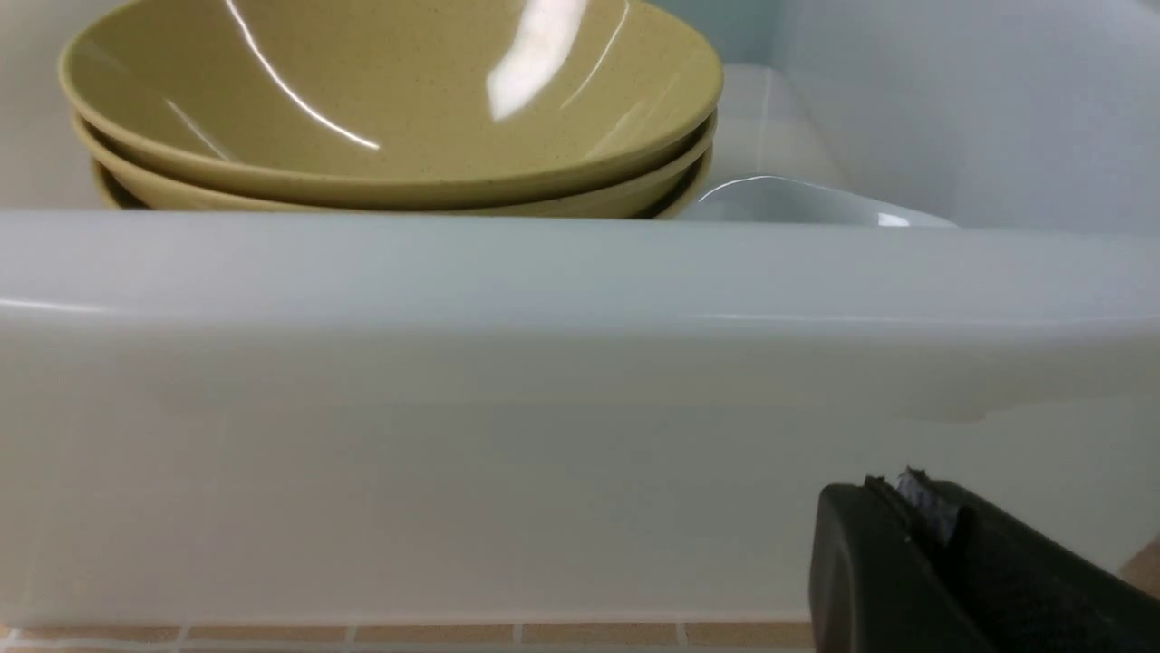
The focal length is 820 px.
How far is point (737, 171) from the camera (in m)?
0.477
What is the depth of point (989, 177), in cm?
33.0
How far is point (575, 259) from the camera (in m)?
0.148
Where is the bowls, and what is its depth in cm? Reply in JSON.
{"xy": [390, 99], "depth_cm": 36.7}
